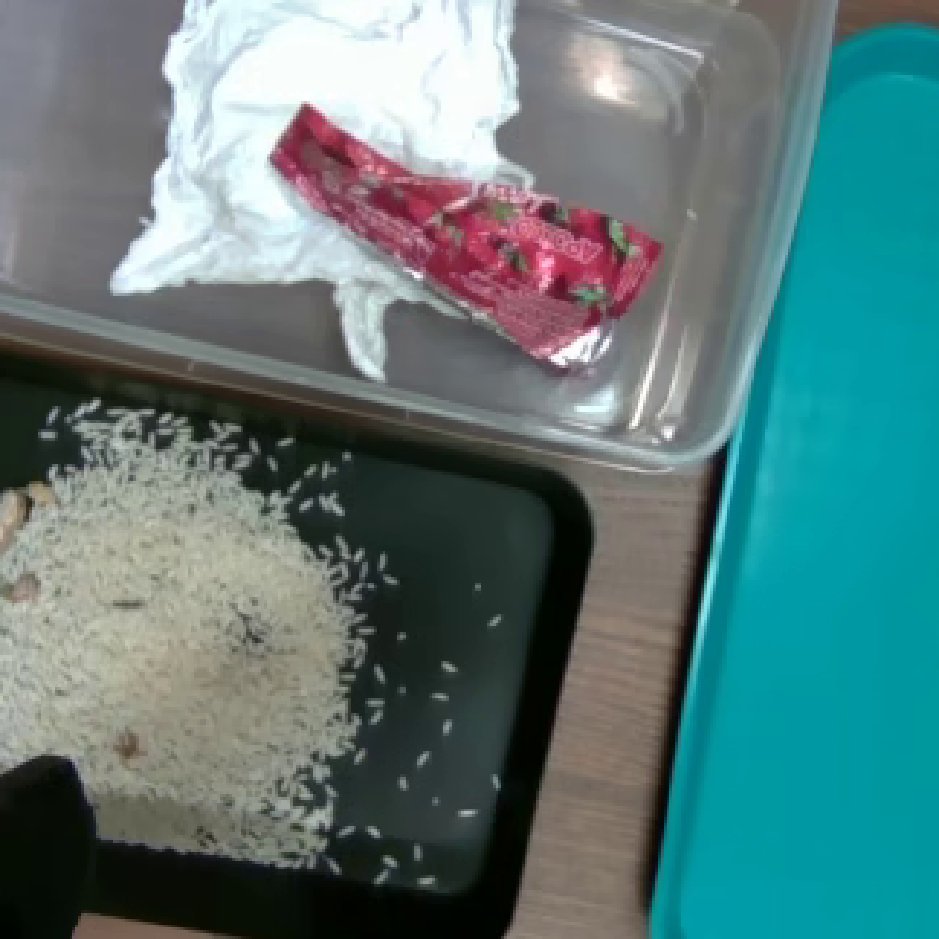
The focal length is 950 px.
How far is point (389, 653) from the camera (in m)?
0.37
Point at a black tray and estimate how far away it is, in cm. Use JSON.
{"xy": [479, 523], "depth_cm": 37.5}
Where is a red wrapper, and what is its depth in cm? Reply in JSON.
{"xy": [546, 268], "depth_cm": 33.8}
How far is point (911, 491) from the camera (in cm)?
39.2
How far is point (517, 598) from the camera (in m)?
0.38
